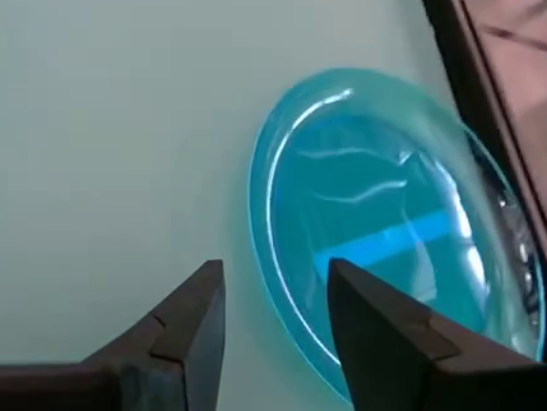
Q1. Say the depth of the spot at (115, 64).
A1. 15.3 cm

Q2. Depth to the spot at (529, 306), please.
A2. 22.4 cm

Q3. Estimate depth: the spot at (296, 289).
A3. 15.9 cm

Q4. The spot at (145, 98) — depth?
A4. 15.5 cm

